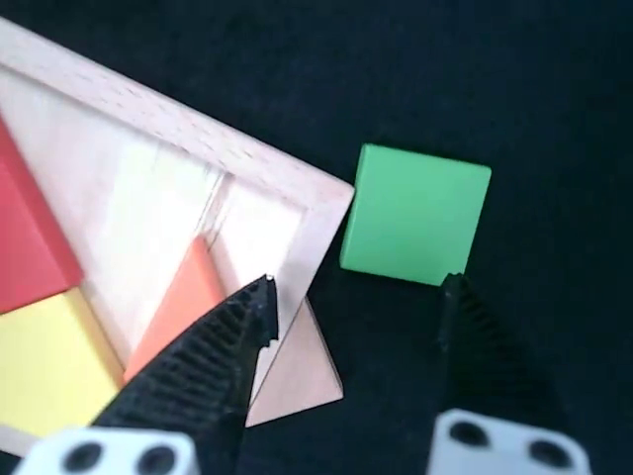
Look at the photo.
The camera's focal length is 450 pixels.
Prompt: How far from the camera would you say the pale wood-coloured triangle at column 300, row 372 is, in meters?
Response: 0.139 m.

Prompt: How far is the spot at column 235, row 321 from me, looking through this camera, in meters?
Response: 0.107 m.

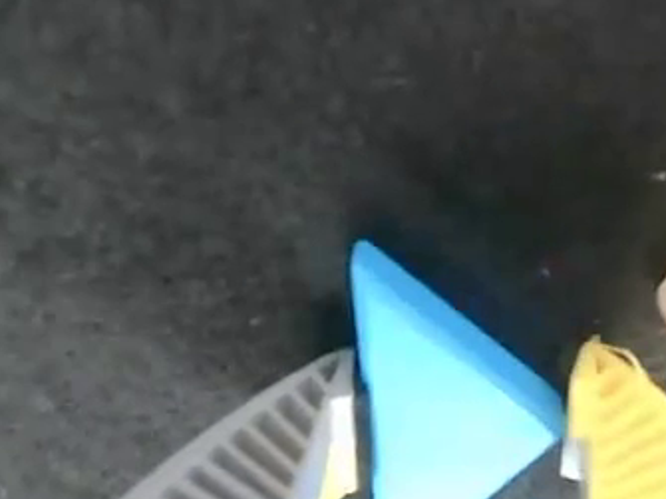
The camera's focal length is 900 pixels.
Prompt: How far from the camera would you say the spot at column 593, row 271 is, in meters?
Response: 0.103 m.

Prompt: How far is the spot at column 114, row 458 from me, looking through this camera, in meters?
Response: 0.115 m.

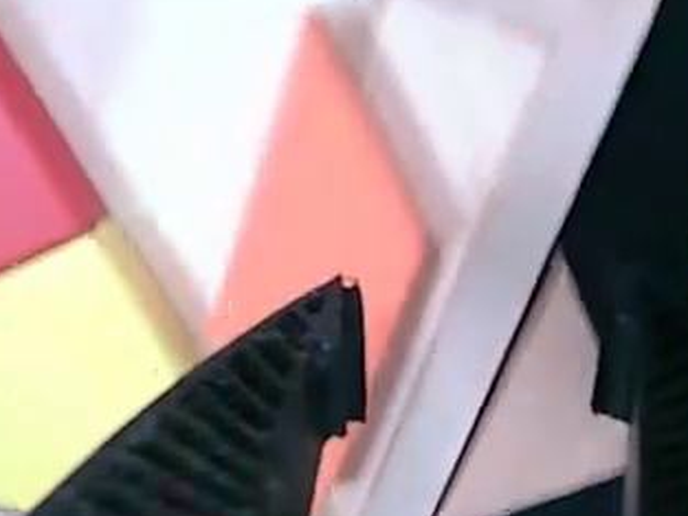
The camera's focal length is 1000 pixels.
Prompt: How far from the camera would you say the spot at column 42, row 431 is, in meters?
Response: 0.162 m.

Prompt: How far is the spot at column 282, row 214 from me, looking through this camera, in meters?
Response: 0.147 m.

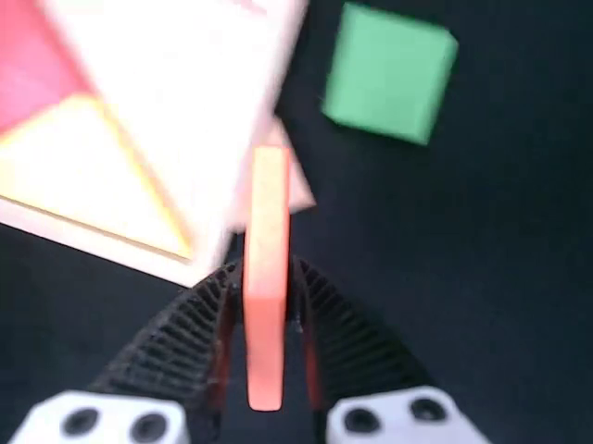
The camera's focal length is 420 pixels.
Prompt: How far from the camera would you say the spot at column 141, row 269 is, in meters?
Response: 0.177 m.

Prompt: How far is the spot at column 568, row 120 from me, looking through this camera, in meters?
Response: 0.161 m.

